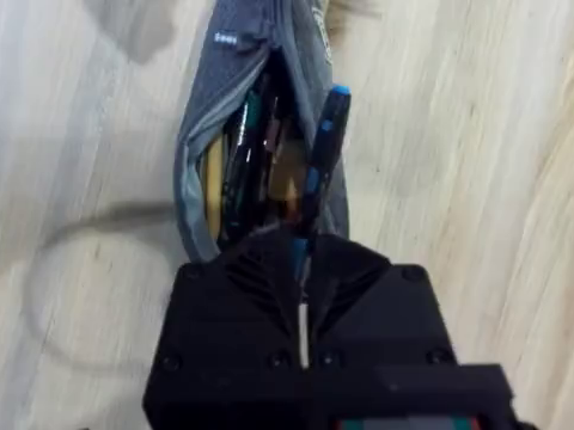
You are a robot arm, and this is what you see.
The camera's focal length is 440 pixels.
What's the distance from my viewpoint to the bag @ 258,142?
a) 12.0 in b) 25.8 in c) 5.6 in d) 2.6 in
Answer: a)
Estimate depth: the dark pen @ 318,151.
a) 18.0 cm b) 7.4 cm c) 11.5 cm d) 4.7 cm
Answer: a)
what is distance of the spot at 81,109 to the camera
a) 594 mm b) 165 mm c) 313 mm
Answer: c)
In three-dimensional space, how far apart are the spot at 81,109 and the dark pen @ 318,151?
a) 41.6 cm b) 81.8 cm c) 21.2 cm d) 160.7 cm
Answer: c)
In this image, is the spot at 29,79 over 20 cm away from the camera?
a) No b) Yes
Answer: b)
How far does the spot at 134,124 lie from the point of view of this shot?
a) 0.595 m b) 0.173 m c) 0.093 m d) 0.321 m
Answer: d)
